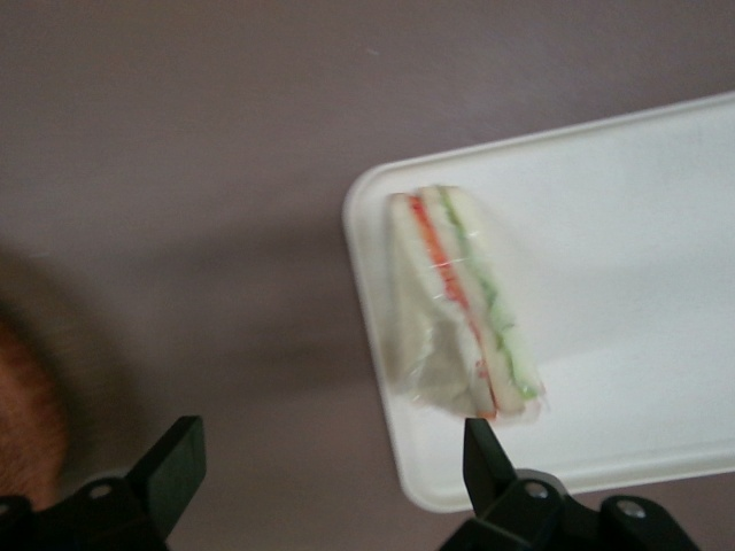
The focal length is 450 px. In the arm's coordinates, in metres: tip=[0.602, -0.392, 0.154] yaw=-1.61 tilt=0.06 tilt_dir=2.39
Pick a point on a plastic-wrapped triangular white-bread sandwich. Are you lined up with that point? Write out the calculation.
Plastic-wrapped triangular white-bread sandwich: pixel (463, 358)
Where the gripper would land: (361, 307)
Gap right in the image ~ 0.060 m
Gap up in the image ~ -0.011 m
Image right, in the arm's axes = (cos(yaw), sin(yaw)) = (cos(-1.61), sin(-1.61)) = (-0.039, -0.999)
Image up, in the arm's axes = (-sin(yaw), cos(yaw)) = (0.999, -0.039)
Move = gap right * image right + gap up * image up = 0.060 * (-0.039, -0.999) + (-0.011) * (0.999, -0.039) = (-0.013, -0.060) m
Target = tip + move = (0.602, -0.392) + (-0.013, -0.060) = (0.589, -0.452) m
Length of the move = sqrt((-0.013)**2 + (-0.060)**2) = 0.061 m
Lined up (within 0.02 m)? 0.061 >= 0.02, so no
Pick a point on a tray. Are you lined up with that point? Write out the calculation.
Tray: pixel (611, 212)
Where the gripper would land: (361, 307)
Gap right in the image ~ 0.169 m
Gap up in the image ~ 0.065 m
Image right, in the arm's axes = (cos(yaw), sin(yaw)) = (cos(-1.61), sin(-1.61)) = (-0.039, -0.999)
Image up, in the arm's axes = (-sin(yaw), cos(yaw)) = (0.999, -0.039)
Move = gap right * image right + gap up * image up = 0.169 * (-0.039, -0.999) + 0.065 * (0.999, -0.039) = (0.058, -0.171) m
Target = tip + move = (0.602, -0.392) + (0.058, -0.171) = (0.660, -0.563) m
Length of the move = sqrt(0.058**2 + (-0.171)**2) = 0.181 m
Lined up (within 0.02 m)? 0.181 >= 0.02, so no
